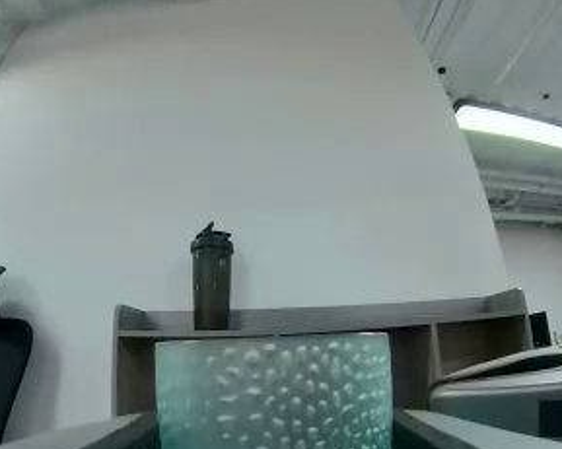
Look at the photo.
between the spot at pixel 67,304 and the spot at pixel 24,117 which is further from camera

the spot at pixel 24,117

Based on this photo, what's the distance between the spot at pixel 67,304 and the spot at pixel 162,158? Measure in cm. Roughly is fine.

47 cm

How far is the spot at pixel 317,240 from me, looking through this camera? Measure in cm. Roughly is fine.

71 cm

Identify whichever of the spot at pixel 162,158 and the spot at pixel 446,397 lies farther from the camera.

the spot at pixel 162,158

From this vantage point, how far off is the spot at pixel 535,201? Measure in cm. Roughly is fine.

314 cm

